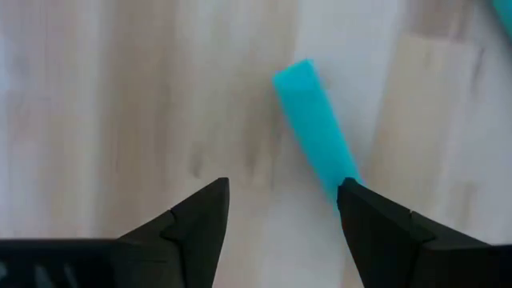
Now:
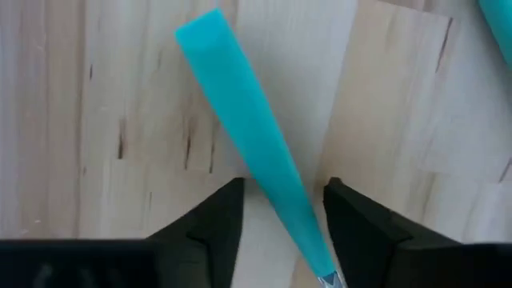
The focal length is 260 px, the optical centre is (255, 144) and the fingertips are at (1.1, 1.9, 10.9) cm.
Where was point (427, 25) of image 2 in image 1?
[459, 53]
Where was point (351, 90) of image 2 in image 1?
[393, 109]
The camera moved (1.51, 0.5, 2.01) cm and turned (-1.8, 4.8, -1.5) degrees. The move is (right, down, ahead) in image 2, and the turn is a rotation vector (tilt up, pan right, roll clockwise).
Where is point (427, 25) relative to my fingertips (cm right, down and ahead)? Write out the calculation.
Same point in image 1: (459, 53)
Lens distortion: small
With the camera's turn undone = (459, 53) rotated by (1.8, -4.8, 1.5) degrees = (430, 54)
Parallax in y = 54 - 25 = 29 px
Pixels from centre = 54 - 144 = -90 px
Depth = (focal length · move down - pixels from centre · move ahead) / parallax = (260 · 0.5 - (-90) · 2.01) / 29 = (130 - (-180.9)) / 29 = 310.9 / 29 = 10.7 cm
Right of the camera ≈ 7.2 cm
Down from the camera ≈ -5.0 cm
Offset = (right, down, depth) - fingertips = (7.2, -5.0, 10.7) - (1.1, 1.9, 10.9) = (6.1, -6.9, -0.2) cm
If I closed now, would that point be between the fingertips? no
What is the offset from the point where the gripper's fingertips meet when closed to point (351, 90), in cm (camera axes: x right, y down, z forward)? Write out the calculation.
Same point in image 1: (393, 109)
Lens distortion: small
With the camera's turn undone = (393, 109) rotated by (1.8, -4.8, 1.5) degrees = (368, 105)
Parallax in x = 368 - 351 = 17 px
Pixels from centre = 368 - 255 = 113 px
Depth = (focal length · move right - pixels from centre · move ahead) / parallax = (260 · 1.51 - 113 · 2.01) / 17 = (392.6 - 227.13) / 17 = 165.47 / 17 = 9.7 cm
Right of the camera = (x - centre x) · depth / focal length = (351 - 255) · 9.7 / 260 = 3.6 cm
Down from the camera = (y - centre y) · depth / focal length = (90 - 144) · 9.7 / 260 = -2.0 cm
Offset = (right, down, depth) - fingertips = (3.6, -2.0, 9.7) - (1.1, 1.9, 10.9) = (2.5, -3.9, -1.2) cm
If I closed now, would that point be between the fingertips? no
